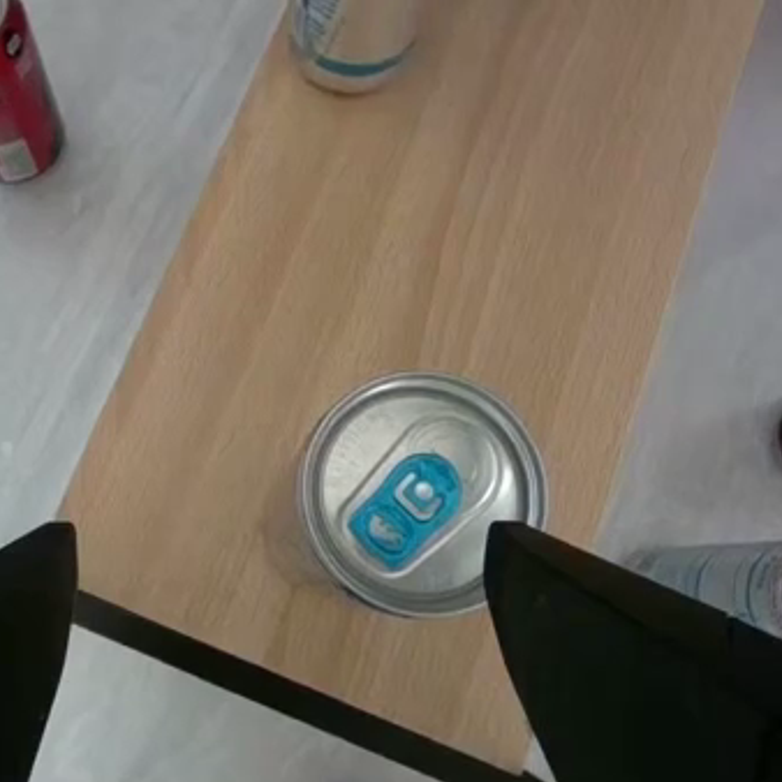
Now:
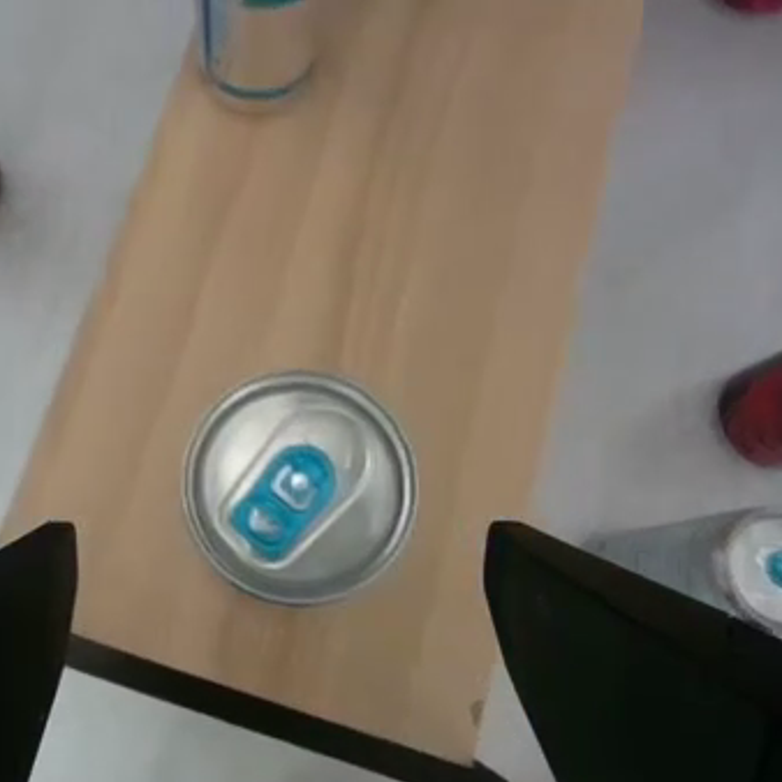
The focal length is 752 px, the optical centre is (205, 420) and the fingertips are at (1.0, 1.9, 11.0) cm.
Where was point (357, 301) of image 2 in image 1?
[440, 299]
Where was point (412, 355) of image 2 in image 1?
[494, 357]
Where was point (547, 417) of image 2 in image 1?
[627, 432]
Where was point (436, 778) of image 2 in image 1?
out of view
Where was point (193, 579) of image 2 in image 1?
[254, 565]
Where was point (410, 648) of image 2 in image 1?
[468, 653]
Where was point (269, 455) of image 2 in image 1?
[394, 461]
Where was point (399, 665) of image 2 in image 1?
[455, 668]
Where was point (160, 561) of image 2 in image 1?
[223, 544]
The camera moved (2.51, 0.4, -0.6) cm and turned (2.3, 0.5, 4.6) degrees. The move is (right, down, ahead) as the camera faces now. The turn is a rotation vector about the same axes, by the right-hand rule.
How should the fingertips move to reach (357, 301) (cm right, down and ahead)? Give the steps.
Same point in image 1: (440, 299)
Lens distortion: small
With the camera's turn undone = (440, 299) rotated by (-2.3, -0.5, -4.6) degrees = (422, 312)
Parallax in x = 422 − 357 = 65 px
Pixels from centre = 422 − 205 = 217 px
Depth = (focal length × move right − pixels from centre × move ahead) ÷ parallax = (752 × 2.51 − 217 × (-0.6)) ÷ 65 = (1887.52 − (-130.2)) ÷ 65 = 2017.72 ÷ 65 = 31.0 cm
Right of the camera = (x − centre x) × depth ÷ focal length = (357 − 205) × 31.0 ÷ 752 = 6.3 cm
Down from the camera = (y − centre y) × depth ÷ focal length = (301 − 420) × 31.0 ÷ 752 = -4.9 cm
Offset = (right, down, depth) − fingertips = (6.3, -4.9, 31.0) − (1.0, 1.9, 11.0) = (5.3, -6.8, 20.0) cm
Between the fingers? no
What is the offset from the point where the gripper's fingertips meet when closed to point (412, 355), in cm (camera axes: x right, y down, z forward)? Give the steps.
Same point in image 1: (494, 357)
Lens distortion: small
With the camera's turn undone = (494, 357) rotated by (-2.3, -0.5, -4.6) degrees = (481, 365)
Parallax in x = 481 − 412 = 69 px
Pixels from centre = 481 − 205 = 276 px
Depth = (focal length × move right − pixels from centre × move ahead) ÷ parallax = (752 × 2.51 − 276 × (-0.6)) ÷ 69 = (1887.52 − (-165.6)) ÷ 69 = 2053.12 ÷ 69 = 29.8 cm
Right of the camera = (x − centre x) × depth ÷ focal length = (412 − 205) × 29.8 ÷ 752 = 8.2 cm
Down from the camera = (y − centre y) × depth ÷ focal length = (355 − 420) × 29.8 ÷ 752 = -2.6 cm
Offset = (right, down, depth) − fingertips = (8.2, -2.6, 29.8) − (1.0, 1.9, 11.0) = (7.2, -4.5, 18.8) cm
Between the fingers? no
